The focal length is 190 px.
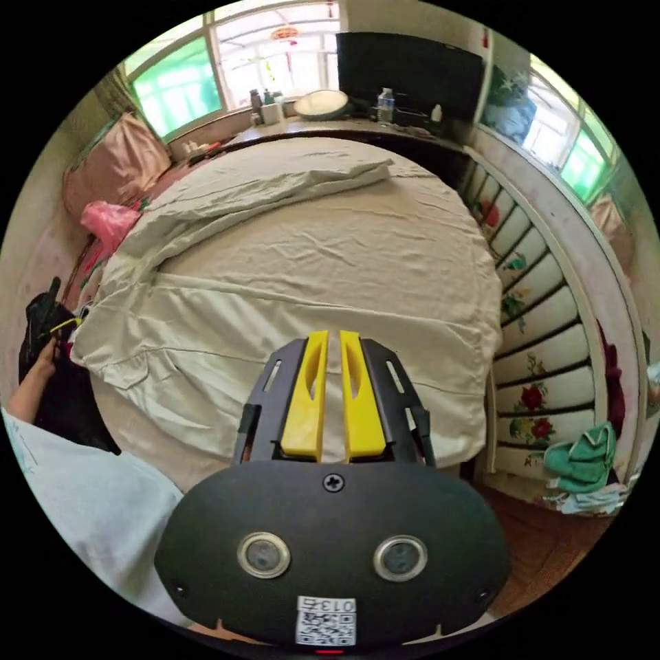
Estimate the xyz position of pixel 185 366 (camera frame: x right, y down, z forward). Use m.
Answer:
(-0.241, 0.050, 0.260)

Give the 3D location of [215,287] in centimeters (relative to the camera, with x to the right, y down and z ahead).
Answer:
(-21.4, -8.8, 30.8)

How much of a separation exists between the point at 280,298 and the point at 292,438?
0.26 metres

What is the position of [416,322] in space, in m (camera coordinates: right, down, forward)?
(0.126, -0.020, 0.273)

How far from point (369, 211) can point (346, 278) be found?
20.1 cm

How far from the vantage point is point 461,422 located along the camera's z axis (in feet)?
0.75

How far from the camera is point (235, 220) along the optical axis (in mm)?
368

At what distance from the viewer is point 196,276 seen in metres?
0.33

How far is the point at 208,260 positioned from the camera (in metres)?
0.34

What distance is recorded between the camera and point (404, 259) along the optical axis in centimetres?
32.7

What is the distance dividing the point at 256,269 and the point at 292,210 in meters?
0.18

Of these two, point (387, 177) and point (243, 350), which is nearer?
point (243, 350)

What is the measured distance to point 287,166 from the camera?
1.527 feet

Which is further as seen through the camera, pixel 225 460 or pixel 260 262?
pixel 260 262

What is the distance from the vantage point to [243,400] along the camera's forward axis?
24.4 cm

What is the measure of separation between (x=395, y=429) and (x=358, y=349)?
48 mm

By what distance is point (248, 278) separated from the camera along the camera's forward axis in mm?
317

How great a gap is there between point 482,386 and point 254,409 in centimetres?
32.7

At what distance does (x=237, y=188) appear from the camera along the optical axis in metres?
0.43

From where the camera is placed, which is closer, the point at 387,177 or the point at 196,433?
the point at 196,433

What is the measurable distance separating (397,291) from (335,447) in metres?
0.26
